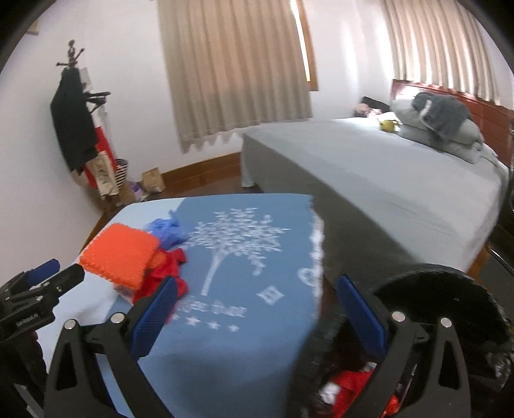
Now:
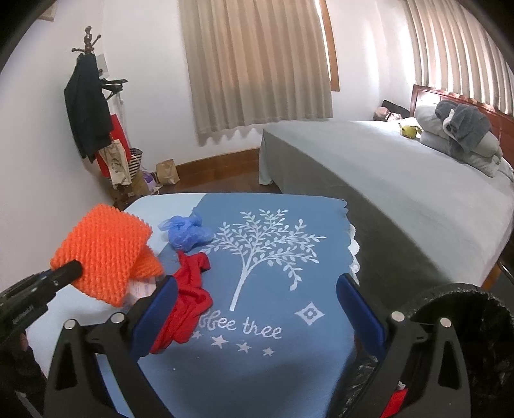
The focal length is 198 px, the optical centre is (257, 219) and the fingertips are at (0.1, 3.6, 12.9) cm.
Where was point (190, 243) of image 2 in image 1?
[170, 241]
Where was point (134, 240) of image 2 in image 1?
[127, 244]
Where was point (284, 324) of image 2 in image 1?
[248, 304]
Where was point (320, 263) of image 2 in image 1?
[282, 252]
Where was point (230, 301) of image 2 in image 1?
[203, 287]
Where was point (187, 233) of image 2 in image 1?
[166, 232]
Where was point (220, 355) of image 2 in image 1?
[194, 333]
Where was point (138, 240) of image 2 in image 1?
[130, 243]
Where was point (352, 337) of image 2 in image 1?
[314, 314]
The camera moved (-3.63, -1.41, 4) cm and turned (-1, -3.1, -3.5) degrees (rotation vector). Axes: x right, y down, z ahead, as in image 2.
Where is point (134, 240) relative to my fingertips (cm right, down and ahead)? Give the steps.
Same point in image 1: (127, 244)
Lens distortion: too large to triangulate
Estimated depth ≈ 21.5 cm
Right of the camera ≈ -15.6 cm
Down from the camera ≈ 2.6 cm
Offset = (right, down, depth) − fingertips = (-15.6, 2.6, 21.5) − (0.1, 3.6, 12.9) = (-15.7, -1.0, 8.6) cm
Would closing now pinch that exact spot? no
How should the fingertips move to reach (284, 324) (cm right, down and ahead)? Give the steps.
Same point in image 1: (248, 304)
Lens distortion: too large to triangulate
Estimated depth ≈ 20.3 cm
Right of the camera ≈ 3.1 cm
Down from the camera ≈ 12.1 cm
Offset = (right, down, depth) − fingertips = (3.1, 12.1, 20.3) − (0.1, 3.6, 12.9) = (3.0, 8.5, 7.4) cm
Would closing now pinch that exact spot? no
